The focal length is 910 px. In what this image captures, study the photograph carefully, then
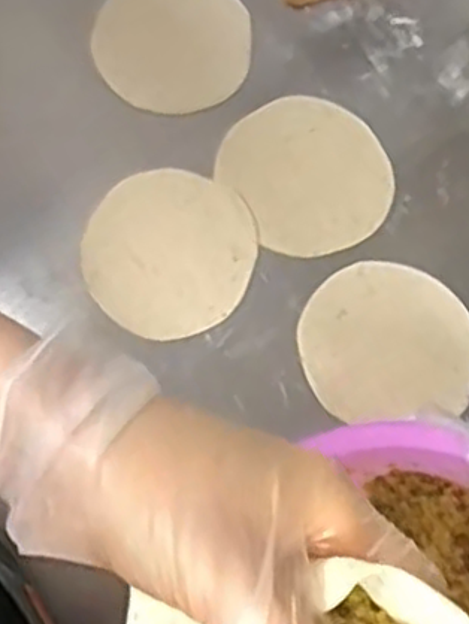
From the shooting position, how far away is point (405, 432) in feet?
1.88

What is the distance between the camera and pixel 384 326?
0.69 meters

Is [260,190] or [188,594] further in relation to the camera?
[260,190]

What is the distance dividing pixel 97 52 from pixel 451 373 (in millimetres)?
378

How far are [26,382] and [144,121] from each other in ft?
1.66

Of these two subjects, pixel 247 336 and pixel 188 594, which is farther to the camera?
pixel 247 336

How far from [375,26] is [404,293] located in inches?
9.17

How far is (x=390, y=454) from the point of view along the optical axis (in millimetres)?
586

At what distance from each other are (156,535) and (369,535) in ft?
0.21

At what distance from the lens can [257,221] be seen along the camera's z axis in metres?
0.71

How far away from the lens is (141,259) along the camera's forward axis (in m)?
0.70

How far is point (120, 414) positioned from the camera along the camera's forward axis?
259mm

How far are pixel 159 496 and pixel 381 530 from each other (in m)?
0.07

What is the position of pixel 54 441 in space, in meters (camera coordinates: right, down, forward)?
(-0.049, 0.035, 0.254)

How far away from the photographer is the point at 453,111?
2.521 feet

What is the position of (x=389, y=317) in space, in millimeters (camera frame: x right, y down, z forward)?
(116, 3, 696)

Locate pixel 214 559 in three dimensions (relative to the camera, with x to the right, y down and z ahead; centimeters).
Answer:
(-0.6, 6.5, 25.5)

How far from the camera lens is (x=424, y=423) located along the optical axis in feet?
1.89

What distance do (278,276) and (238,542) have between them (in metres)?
0.46

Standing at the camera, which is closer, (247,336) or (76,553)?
(76,553)

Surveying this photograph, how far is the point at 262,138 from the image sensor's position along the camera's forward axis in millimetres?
730
